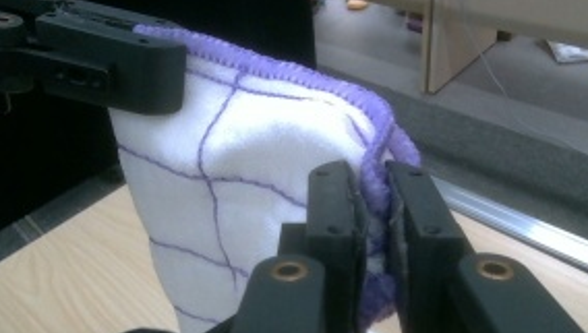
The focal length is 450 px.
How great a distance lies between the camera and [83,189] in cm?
160.0

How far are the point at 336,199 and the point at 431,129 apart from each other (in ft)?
5.291

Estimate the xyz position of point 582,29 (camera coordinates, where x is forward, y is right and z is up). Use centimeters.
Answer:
(128.5, 86.3, 40.8)

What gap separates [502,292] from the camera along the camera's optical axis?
0.201 feet

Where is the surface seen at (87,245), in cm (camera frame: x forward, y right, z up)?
(53.4, -23.7, -9.1)

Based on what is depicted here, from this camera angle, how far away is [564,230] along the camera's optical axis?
117.9 cm

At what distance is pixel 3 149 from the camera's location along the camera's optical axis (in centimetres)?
131.0

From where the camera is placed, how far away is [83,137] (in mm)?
1435

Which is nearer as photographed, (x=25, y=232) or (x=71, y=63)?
(x=71, y=63)

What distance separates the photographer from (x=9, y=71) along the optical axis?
134 millimetres

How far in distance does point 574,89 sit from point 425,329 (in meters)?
1.932

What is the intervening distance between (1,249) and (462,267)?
1664 millimetres

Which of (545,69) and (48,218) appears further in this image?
(545,69)

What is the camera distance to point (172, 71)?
12.8cm

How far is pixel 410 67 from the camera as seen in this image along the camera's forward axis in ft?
6.449

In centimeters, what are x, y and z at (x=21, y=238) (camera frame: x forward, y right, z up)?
(146.0, -85.1, -22.8)

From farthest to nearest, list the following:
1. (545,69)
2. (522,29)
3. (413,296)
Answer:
1. (545,69)
2. (522,29)
3. (413,296)

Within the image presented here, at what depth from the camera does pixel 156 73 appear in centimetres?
12.3

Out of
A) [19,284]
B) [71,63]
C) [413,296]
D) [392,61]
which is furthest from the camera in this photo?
[392,61]

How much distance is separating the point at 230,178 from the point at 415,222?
0.063 m

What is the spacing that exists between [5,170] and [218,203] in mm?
1465

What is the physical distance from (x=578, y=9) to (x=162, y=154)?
1499 millimetres

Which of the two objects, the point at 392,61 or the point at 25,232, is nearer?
the point at 25,232
